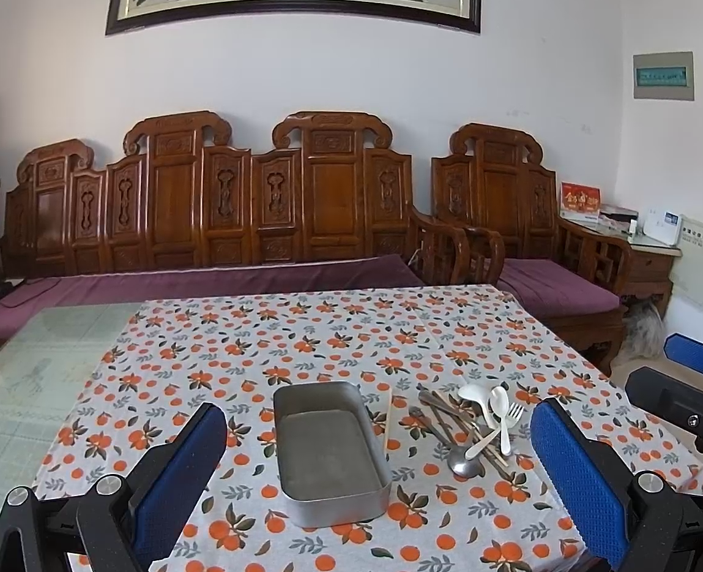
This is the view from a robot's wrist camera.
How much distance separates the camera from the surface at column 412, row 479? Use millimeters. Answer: The range from the camera to the surface at column 412, row 479 is 425 mm.
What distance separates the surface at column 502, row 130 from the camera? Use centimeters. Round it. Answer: The z-distance from the camera to the surface at column 502, row 130 is 164 cm.
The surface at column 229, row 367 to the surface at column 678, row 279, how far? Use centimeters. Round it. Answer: The surface at column 229, row 367 and the surface at column 678, row 279 sit about 209 cm from each other.
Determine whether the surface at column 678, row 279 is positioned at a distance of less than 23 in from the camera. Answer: no
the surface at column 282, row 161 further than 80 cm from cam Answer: yes
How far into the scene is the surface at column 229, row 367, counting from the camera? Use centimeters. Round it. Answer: The distance between the lens and the surface at column 229, row 367 is 66 cm.
